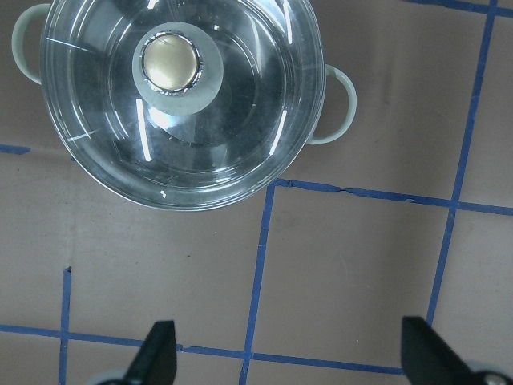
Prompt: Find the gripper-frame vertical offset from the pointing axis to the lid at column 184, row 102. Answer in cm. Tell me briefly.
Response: It's 11.1 centimeters up.

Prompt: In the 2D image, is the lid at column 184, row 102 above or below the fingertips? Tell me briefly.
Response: The lid at column 184, row 102 appears above the fingertips in the 2D image.

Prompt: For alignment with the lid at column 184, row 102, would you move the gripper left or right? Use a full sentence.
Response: The side of the gripper that the lid at column 184, row 102 is on is the left.

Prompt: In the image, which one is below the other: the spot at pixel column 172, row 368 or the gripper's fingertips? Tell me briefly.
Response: In the image, the spot at pixel column 172, row 368 is below the gripper's fingertips.

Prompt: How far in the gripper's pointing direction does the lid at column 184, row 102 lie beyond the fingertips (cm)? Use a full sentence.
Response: Along where the gripper points, the separation between its tips and the lid at column 184, row 102 is 13.2 centimeters.

